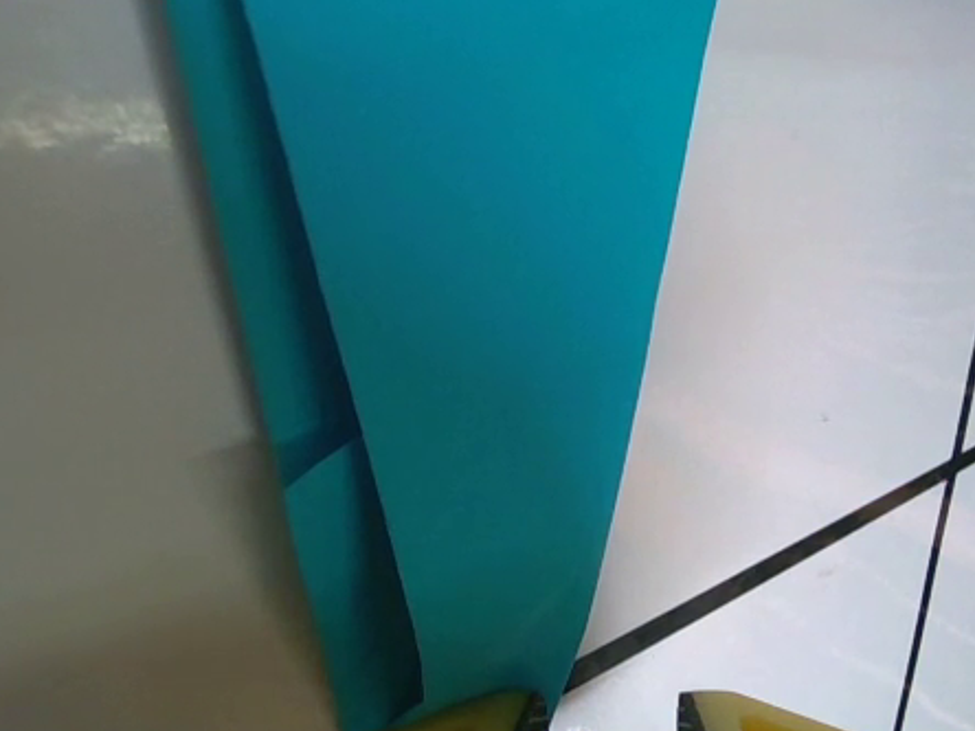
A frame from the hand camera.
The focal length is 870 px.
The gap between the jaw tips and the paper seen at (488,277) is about 0.052 meters.
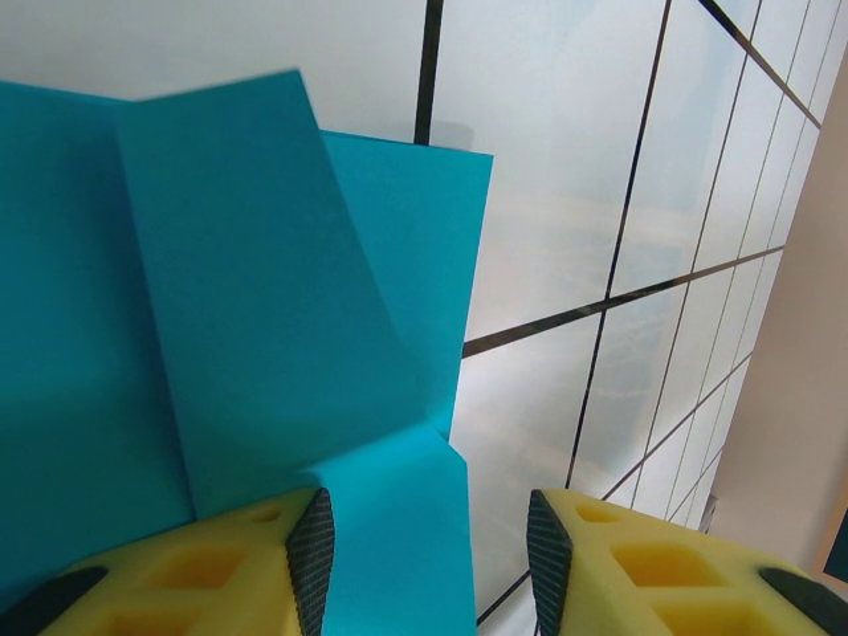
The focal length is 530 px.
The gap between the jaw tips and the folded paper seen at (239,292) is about 0.052 meters.
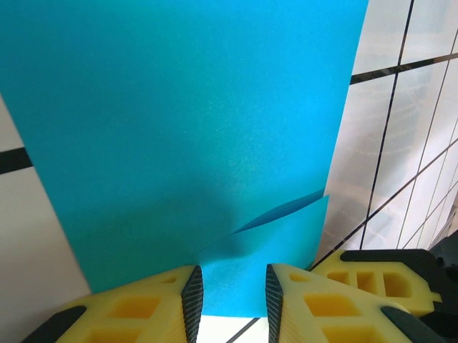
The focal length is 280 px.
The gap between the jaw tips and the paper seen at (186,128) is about 0.051 meters.
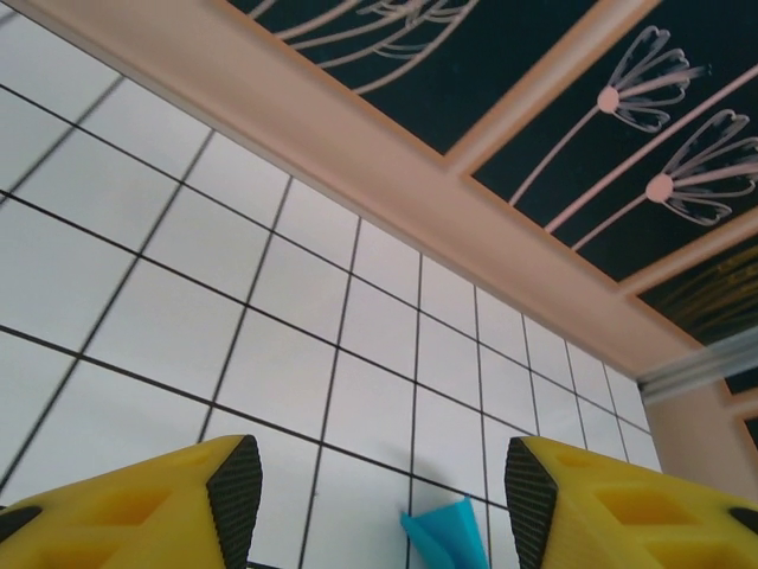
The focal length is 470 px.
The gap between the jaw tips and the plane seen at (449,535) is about 0.369 meters.
